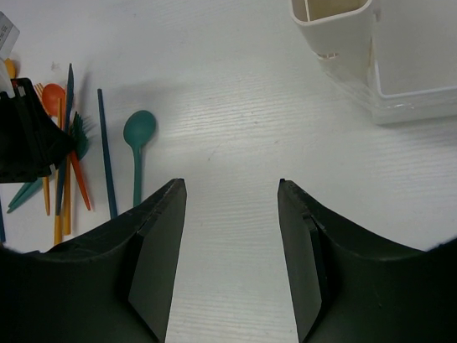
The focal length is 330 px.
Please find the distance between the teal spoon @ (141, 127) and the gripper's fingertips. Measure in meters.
0.255 m.
